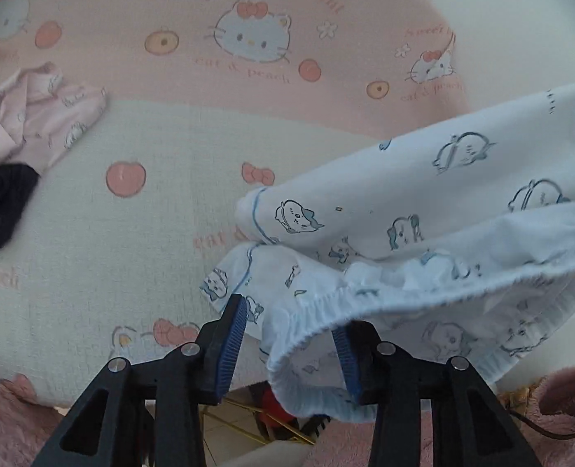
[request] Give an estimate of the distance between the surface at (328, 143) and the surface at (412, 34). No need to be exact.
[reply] 47 cm.
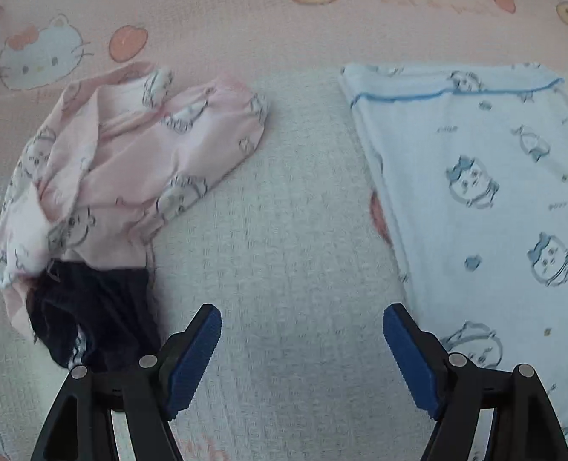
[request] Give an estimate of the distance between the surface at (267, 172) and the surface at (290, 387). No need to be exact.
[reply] 14 cm.
